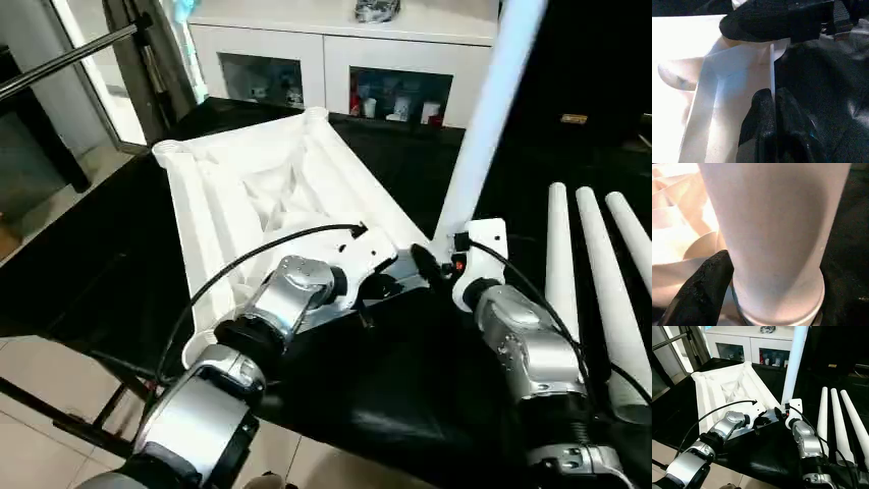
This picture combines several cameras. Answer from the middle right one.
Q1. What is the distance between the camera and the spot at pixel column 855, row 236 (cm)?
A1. 20.4

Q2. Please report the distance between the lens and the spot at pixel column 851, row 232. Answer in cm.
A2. 21.2

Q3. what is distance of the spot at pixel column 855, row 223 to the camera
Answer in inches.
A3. 8.9

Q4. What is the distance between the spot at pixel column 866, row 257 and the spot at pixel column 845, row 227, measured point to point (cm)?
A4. 6.8

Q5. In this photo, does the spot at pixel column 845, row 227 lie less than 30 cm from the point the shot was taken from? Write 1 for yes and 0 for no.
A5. 1

